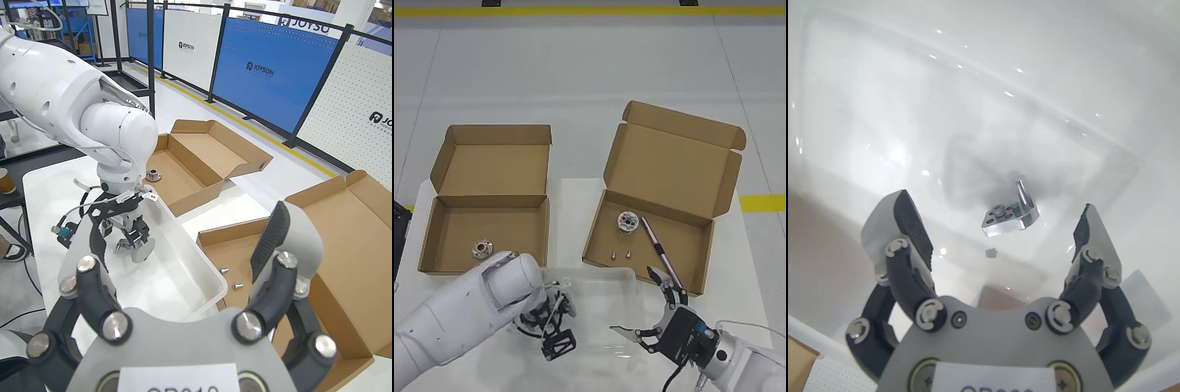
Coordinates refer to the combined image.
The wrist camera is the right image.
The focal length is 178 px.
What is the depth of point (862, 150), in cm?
14.5
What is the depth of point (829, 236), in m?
0.167
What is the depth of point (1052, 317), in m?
0.059
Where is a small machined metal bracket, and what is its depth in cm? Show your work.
Position in the image: (1009, 218)
Edge pixels: (993, 236), (1030, 195)
Apparent size = sqrt((1030 - 993)^2 + (236 - 195)^2) = 55 px
Actual size: about 4.4 cm
Depth = focal length * actual size / apparent size = 178 * 4.4 / 55 = 14.2 cm
